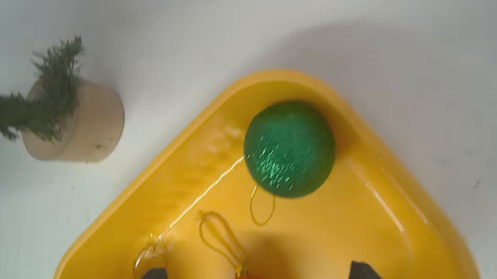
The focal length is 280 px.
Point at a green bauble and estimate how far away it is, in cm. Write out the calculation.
Position in the image: (290, 144)
Edge pixels: (245, 160), (334, 140)
Apparent size = √((334 - 245)² + (160 - 140)²) = 91 px
True size ≈ 5.3 cm
Depth = focal length × true size / apparent size = 280 × 5.3 / 91 = 16.3 cm
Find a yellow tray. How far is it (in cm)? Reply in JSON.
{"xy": [370, 218], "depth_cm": 18.2}
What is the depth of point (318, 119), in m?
0.162
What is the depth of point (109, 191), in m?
0.268
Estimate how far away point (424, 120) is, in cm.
18.2
